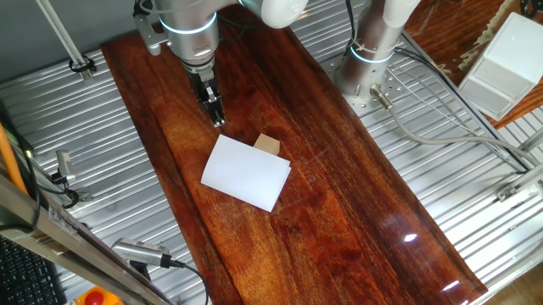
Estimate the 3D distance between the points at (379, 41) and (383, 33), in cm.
3.0
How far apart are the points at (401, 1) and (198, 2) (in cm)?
48.8
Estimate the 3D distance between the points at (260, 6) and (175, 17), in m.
0.144
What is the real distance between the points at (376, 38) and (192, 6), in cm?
54.5
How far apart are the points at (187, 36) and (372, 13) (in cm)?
49.8
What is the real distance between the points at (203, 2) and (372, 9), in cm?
48.7
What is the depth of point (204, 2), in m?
0.641
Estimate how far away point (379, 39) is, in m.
1.002
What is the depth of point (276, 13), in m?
0.623
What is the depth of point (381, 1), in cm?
90.2
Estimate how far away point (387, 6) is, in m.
0.896
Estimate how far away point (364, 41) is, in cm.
103.1
